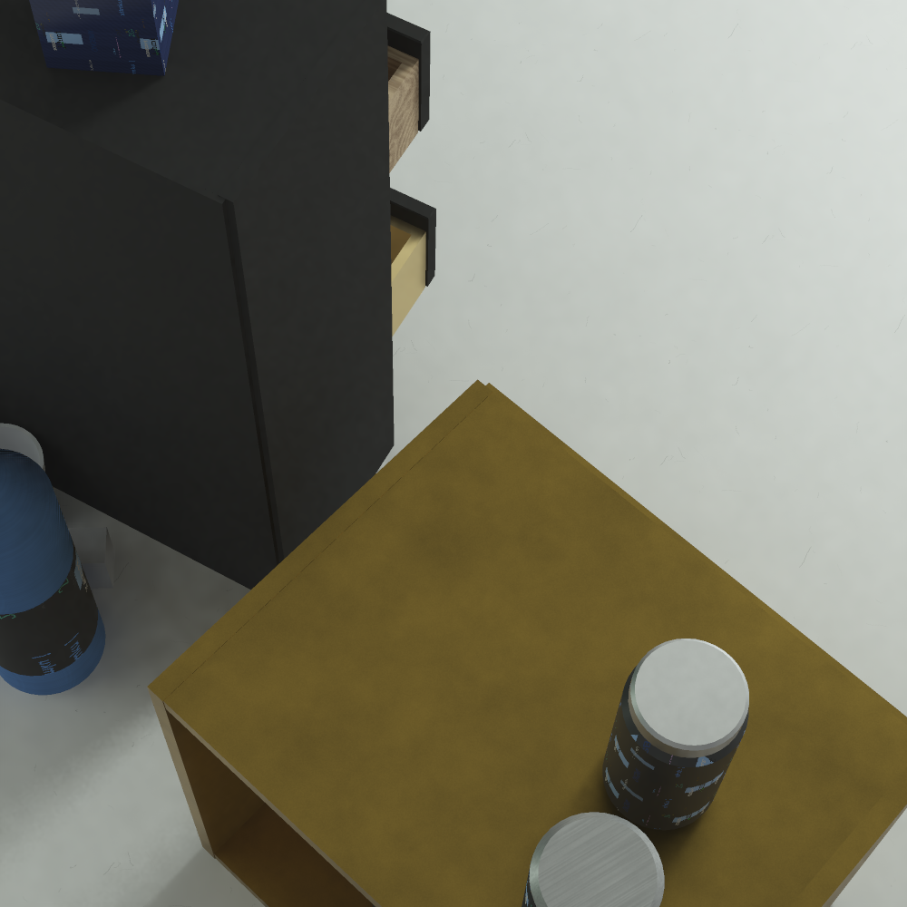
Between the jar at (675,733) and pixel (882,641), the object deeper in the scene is pixel (882,641).
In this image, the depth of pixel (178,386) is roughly 3.9 feet.
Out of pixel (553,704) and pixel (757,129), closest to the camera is pixel (553,704).
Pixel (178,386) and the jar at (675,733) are 1.5 feet apart.
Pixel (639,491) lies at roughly 4.9 feet from the camera.
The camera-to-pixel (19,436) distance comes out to 4.6 feet.
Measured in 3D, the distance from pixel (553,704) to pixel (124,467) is 1.5 feet.
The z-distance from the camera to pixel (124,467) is 4.5 feet.
